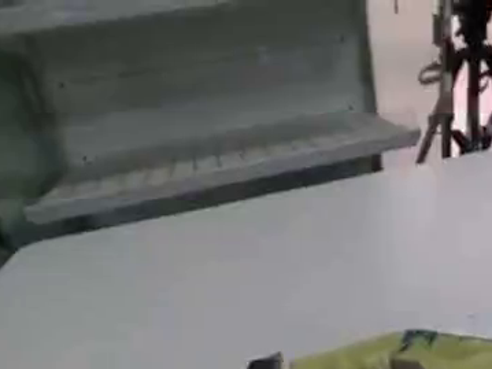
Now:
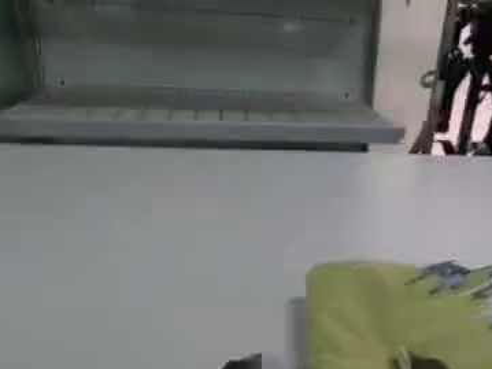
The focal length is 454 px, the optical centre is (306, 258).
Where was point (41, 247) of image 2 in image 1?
[177, 322]
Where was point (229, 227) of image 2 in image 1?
[327, 267]
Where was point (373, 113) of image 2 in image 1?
[381, 119]
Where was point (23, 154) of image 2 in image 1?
[104, 237]
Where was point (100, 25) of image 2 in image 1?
[109, 96]
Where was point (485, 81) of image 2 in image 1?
[483, 68]
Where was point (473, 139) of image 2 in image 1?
[482, 123]
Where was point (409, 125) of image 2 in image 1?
[421, 125]
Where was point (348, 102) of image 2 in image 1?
[354, 113]
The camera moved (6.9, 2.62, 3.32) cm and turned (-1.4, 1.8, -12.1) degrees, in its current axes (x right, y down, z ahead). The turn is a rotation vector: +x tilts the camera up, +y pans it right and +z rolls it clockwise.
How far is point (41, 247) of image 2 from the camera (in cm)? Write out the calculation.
Match in image 1: (177, 322)
Lens distortion: small
Corrected for the turn = (177, 322) rotated by (1.4, -1.8, 12.1) degrees = (152, 281)
Shift in x = 152 - 41 = 111 px
Pixels from centre = 152 - 306 = -154 px
Depth = (focal length * move right - pixels from centre * move ahead) / shift = (454 * 6.9 - (-154) * 3.32) / 111 = (3132.6 - (-511.28)) / 111 = 3643.88 / 111 = 32.8 cm
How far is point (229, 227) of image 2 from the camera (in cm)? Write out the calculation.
Match in image 1: (327, 267)
Lens distortion: small
Corrected for the turn = (327, 267) rotated by (1.4, -1.8, 12.1) degrees = (312, 259)
Shift in x = 312 - 229 = 83 px
Pixels from centre = 312 - 306 = 6 px
Depth = (focal length * move right - pixels from centre * move ahead) / shift = (454 * 6.9 - 6 * 3.32) / 83 = (3132.6 - 19.92) / 83 = 3112.68 / 83 = 37.5 cm
